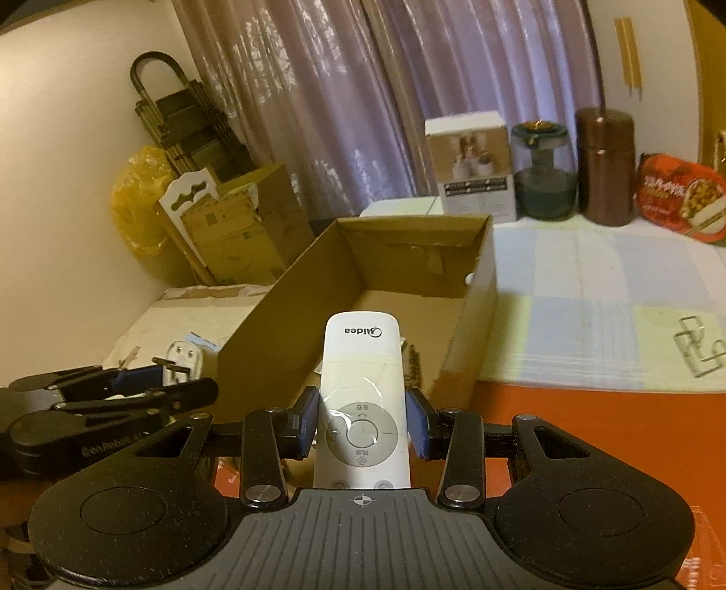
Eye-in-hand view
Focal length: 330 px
- Can you estimate how far point (328, 78) is from point (110, 429)?
1: 1.623 m
2: 2.918 m
- 1: 1.623 m
- Is point (256, 240) at less than 0.9 m from the camera?
1: No
2: Yes
- 1: No
- Is the camera more than 0.17 m away from point (110, 429)?
1: No
2: Yes
- 1: No
- Estimate the distance between the camera and point (400, 39).
1: 1.025 m
2: 0.486 m
- 1: 1.025 m
- How far apart are point (283, 119) and point (489, 96) in real space, point to point?
1: 1.009 m
2: 2.121 m
3: 4.458 m
- 1: 1.009 m
- i need the depth for point (283, 119)
1: 1.502 m
2: 3.083 m
- 1: 1.502 m
- For this photo, is point (328, 78) or point (489, 96) closer to the camera?
1: point (328, 78)
2: point (489, 96)
- 2: point (489, 96)
